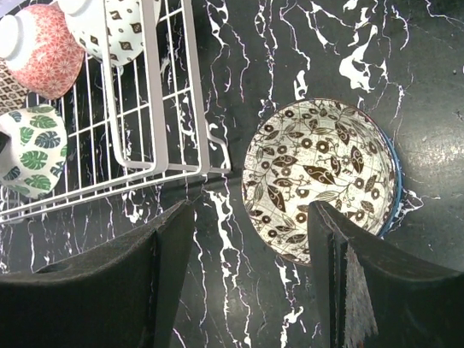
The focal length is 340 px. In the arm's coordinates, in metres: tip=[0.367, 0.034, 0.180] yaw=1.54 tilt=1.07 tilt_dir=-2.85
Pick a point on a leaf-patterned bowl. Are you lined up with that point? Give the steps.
Leaf-patterned bowl: at (320, 179)
Spot straight below the gripper: (348, 204)
Gap right in the image ≈ -0.017 m
Gap up in the image ≈ 0.020 m
Image right, in the arm's axes = (cos(yaw), sin(yaw)) = (cos(1.54), sin(1.54)) = (0.031, 1.000)
Image up, in the arm's axes = (-sin(yaw), cos(yaw)) = (-1.000, 0.031)
Move = gap right * image right + gap up * image up = -0.017 * (0.031, 1.000) + 0.020 * (-1.000, 0.031) = (-0.021, -0.016) m
Target = tip + move = (0.367, 0.034) + (-0.021, -0.016) = (0.346, 0.018) m
Length of the move = sqrt((-0.021)^2 + (-0.016)^2) = 0.026 m
Lined up (within 0.02 m)? 0.026 >= 0.02, so no
